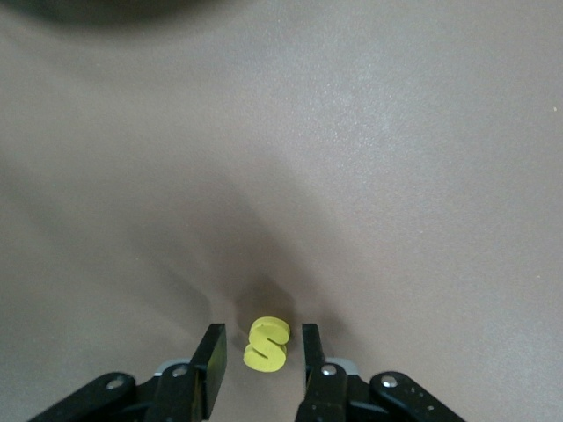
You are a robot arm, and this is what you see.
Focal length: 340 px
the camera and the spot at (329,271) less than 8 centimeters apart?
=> No.
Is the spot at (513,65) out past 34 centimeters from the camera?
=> No.
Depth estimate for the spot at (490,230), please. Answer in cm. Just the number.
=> 16.2
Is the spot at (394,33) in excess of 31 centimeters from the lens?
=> No.
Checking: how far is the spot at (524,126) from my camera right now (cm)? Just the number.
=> 15.5
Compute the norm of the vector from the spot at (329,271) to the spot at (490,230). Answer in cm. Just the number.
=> 7.9
